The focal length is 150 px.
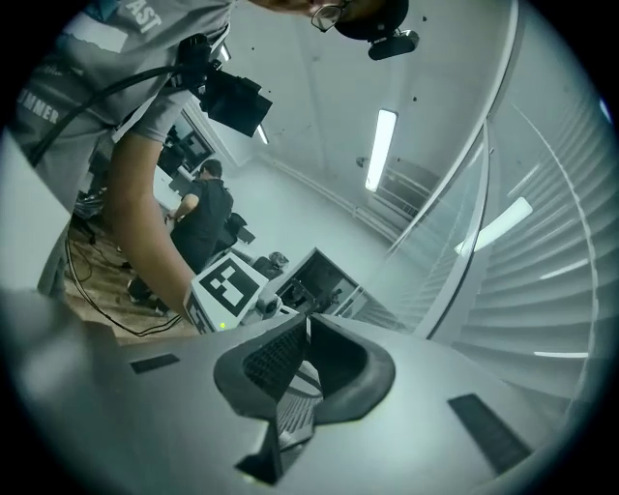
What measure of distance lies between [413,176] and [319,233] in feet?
7.459

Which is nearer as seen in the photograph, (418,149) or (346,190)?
(418,149)

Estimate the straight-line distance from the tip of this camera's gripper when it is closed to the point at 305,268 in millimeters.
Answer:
3268

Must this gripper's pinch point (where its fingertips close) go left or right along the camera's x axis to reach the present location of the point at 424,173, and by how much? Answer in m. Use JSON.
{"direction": "right", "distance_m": 1.991}

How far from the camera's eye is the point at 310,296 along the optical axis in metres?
3.109

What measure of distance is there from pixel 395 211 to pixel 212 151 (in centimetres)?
580.1

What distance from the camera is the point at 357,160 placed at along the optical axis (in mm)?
1954

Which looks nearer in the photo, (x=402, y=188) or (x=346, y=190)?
(x=402, y=188)

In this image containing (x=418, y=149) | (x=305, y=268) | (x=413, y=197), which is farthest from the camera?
(x=305, y=268)

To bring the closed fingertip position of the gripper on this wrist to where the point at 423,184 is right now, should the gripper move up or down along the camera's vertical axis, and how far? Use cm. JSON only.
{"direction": "up", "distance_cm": 116.4}

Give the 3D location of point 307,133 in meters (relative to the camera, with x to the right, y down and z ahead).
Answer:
(-0.053, -2.725, 3.077)

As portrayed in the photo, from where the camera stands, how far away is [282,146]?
4.090 metres

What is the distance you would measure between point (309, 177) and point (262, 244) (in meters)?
2.045

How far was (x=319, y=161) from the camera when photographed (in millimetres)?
3578

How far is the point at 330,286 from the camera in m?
3.139

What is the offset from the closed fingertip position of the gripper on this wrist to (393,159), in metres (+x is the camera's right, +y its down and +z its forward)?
(1.547, -1.635, 2.137)

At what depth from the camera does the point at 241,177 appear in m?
4.478

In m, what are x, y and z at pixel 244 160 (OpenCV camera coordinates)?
(-2.324, -3.044, 4.549)

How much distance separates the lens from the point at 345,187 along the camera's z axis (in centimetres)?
357.9

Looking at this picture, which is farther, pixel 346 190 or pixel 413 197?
pixel 346 190

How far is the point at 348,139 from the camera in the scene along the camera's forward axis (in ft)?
8.232

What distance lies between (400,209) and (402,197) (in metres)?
0.507

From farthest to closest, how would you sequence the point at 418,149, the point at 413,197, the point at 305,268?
1. the point at 305,268
2. the point at 413,197
3. the point at 418,149

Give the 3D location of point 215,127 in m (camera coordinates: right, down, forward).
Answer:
(-2.882, -3.619, 3.286)

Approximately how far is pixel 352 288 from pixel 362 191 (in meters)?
2.255

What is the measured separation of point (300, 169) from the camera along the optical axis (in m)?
4.149

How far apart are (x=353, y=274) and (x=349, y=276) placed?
91 millimetres
